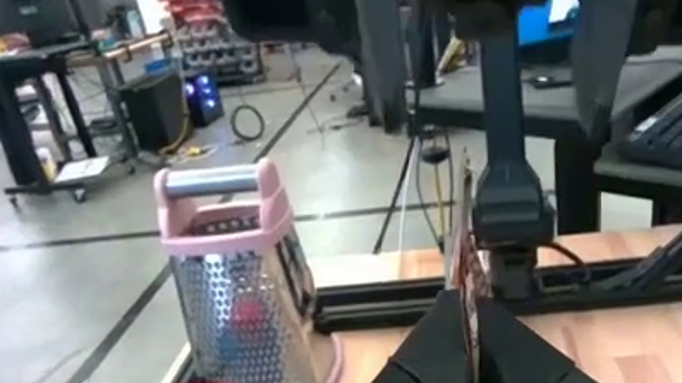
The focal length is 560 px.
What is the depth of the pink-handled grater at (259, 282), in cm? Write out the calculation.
Physical size ≈ 12.3 cm
Endpoints: (181, 302), (307, 270)
Apparent size = √((307 - 181)² + (302 - 270)²) = 130 px
Depth = focal length × physical size / apparent size = 560 × 12.3 / 130 = 53.0 cm
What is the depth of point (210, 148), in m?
4.186
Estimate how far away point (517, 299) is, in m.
0.641
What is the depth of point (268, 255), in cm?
51.1
